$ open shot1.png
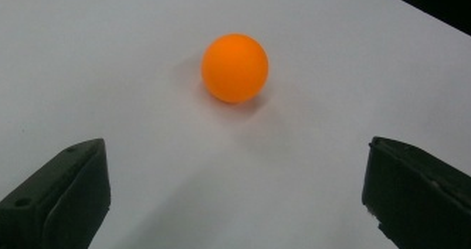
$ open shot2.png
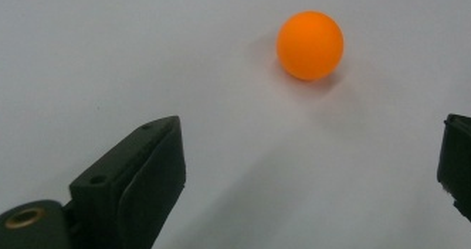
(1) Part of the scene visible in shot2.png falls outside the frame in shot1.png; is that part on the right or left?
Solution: left
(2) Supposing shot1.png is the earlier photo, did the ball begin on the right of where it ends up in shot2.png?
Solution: no
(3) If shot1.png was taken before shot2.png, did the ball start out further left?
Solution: yes
